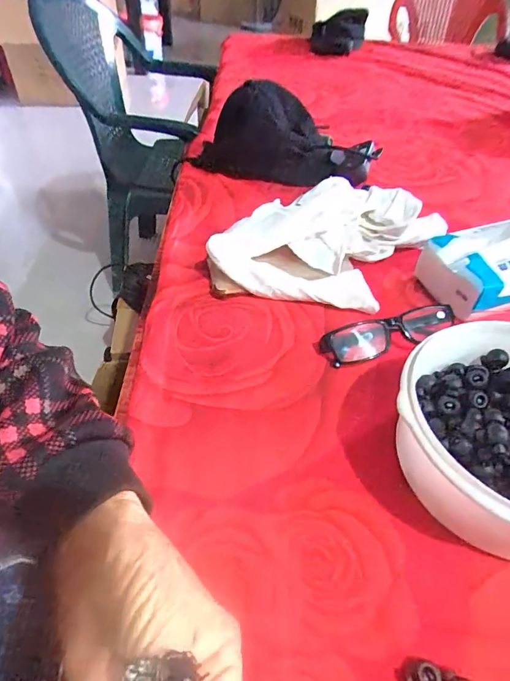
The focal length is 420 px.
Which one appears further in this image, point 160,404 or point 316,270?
point 316,270

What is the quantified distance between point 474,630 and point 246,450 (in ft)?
0.590

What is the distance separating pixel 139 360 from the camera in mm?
384

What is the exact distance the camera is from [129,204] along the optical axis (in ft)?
3.319

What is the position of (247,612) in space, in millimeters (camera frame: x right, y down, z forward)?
(-5, 163, 252)

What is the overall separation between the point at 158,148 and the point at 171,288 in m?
0.840

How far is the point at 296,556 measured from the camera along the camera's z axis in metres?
0.278

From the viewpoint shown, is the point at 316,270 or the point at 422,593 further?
the point at 316,270

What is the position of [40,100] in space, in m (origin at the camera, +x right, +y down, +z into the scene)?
(-1.062, -1.187, 2.084)

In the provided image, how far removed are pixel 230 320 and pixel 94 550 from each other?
0.263 metres

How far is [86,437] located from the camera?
244 millimetres

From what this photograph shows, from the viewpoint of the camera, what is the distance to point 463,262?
0.426 metres

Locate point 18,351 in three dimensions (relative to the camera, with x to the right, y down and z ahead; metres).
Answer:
(-0.156, 0.007, 0.276)

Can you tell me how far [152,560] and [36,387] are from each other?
0.419 ft

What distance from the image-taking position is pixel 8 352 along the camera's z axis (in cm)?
27.2

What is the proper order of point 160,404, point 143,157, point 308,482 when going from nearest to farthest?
point 308,482
point 160,404
point 143,157

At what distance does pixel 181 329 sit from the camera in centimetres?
41.3

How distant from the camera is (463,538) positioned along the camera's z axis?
0.913ft

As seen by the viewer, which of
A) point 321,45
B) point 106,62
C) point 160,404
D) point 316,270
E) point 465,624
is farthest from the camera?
point 321,45

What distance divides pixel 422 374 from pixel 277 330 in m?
0.142

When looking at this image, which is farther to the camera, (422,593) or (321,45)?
(321,45)

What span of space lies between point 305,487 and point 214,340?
0.531ft

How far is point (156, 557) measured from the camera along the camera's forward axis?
189mm
